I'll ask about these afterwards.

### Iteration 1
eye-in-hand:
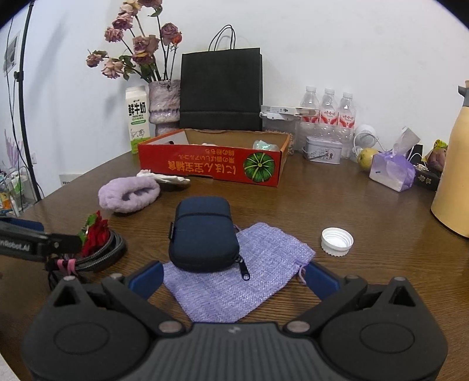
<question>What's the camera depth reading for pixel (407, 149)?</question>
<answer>The estimated depth of pixel (407, 149) from the camera is 432 millimeters.</answer>
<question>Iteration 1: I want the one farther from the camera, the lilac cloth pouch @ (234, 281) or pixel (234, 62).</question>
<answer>Measured from the camera, the farther of the lilac cloth pouch @ (234, 281) and pixel (234, 62) is pixel (234, 62).</answer>

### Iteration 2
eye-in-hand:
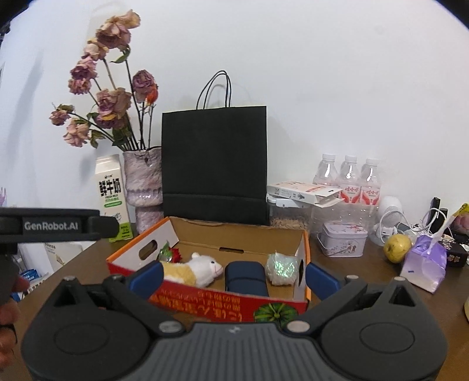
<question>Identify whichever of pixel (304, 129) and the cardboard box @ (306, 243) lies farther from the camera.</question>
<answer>When pixel (304, 129) and the cardboard box @ (306, 243) are compared by camera distance, the farther is pixel (304, 129).</answer>
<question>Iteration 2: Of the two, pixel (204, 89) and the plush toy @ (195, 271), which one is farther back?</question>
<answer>Out of pixel (204, 89) and the plush toy @ (195, 271), the one further from the camera is pixel (204, 89).</answer>
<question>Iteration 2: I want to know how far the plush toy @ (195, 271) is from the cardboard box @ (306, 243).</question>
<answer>Going straight from the plush toy @ (195, 271) to the cardboard box @ (306, 243) covers 205 millimeters.</answer>
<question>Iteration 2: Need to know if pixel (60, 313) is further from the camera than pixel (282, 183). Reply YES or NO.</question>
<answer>NO</answer>
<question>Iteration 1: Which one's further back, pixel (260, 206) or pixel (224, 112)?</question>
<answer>Seen from the camera, of pixel (260, 206) and pixel (224, 112) the further one is pixel (224, 112).</answer>
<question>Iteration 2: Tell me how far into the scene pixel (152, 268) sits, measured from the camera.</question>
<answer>The distance between the lens and pixel (152, 268) is 111 millimeters.</answer>
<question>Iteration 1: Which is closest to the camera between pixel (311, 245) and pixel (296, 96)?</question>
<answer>Between pixel (311, 245) and pixel (296, 96), the one closer to the camera is pixel (311, 245).</answer>
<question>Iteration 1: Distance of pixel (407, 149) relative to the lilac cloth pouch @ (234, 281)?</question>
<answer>Measured point to point, the lilac cloth pouch @ (234, 281) and pixel (407, 149) are 566 millimeters apart.</answer>
